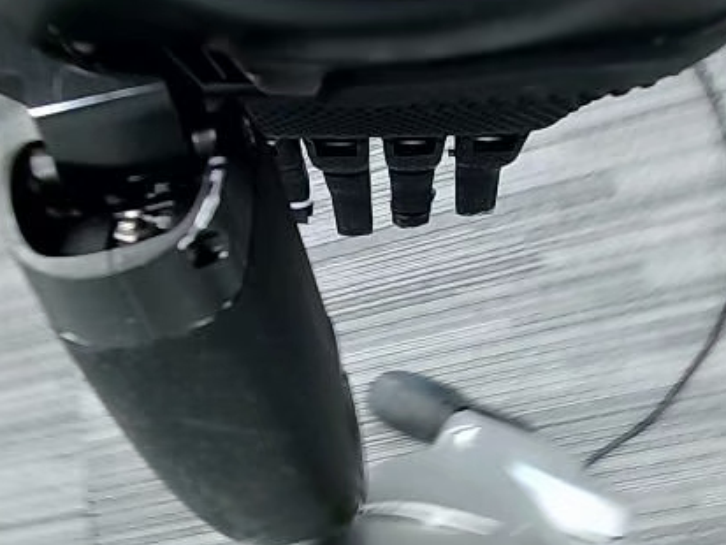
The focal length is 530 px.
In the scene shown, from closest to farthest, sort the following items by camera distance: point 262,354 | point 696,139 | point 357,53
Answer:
point 357,53, point 262,354, point 696,139

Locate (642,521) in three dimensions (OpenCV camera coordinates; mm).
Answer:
(290, 258, 555)

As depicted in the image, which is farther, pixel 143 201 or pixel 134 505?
pixel 134 505

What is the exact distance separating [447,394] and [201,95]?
56.1 cm

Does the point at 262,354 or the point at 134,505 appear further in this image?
the point at 134,505

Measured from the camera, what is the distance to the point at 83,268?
6.5 cm

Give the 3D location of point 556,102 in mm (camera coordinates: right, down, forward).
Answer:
(26, -23, 72)

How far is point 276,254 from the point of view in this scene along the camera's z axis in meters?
0.076

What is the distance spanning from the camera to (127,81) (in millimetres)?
61

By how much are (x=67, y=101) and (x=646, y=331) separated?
0.613 metres

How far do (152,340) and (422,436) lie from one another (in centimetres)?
55.2

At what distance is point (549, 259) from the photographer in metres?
0.592

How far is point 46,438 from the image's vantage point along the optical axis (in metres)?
0.674

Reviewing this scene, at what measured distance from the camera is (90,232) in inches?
2.69

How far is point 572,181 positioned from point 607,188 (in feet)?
0.124

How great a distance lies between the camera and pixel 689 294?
56.5 centimetres

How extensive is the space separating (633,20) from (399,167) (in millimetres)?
73

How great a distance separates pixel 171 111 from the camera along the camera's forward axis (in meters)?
0.062

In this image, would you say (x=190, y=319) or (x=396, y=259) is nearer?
(x=190, y=319)

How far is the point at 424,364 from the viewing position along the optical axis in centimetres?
60.2

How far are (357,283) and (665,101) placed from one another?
0.397m

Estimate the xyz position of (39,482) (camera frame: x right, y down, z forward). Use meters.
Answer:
(-0.404, 0.262, 0.671)

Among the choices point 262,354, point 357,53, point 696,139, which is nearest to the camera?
point 357,53
